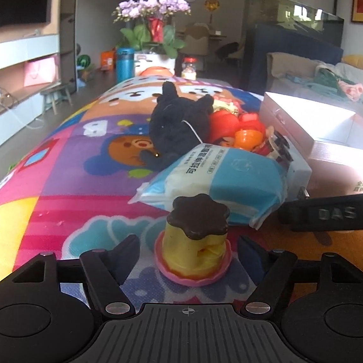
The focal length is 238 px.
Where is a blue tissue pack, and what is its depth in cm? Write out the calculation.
Pixel: (218, 179)
Endpoints: (162, 171), (286, 197)
Size in pixels = √((286 − 162)² + (197 − 171)²) = 127 px
Physical size ≈ 10.4 cm
Depth = focal length × physical size / size in pixels = 238 × 10.4 / 127 = 19.5 cm
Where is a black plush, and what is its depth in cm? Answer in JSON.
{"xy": [180, 121], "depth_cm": 23.1}
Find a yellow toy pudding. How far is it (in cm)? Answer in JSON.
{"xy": [195, 248], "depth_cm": 13.2}
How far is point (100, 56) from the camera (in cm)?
355.2
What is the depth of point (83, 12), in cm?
249.0
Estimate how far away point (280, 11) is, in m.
1.867
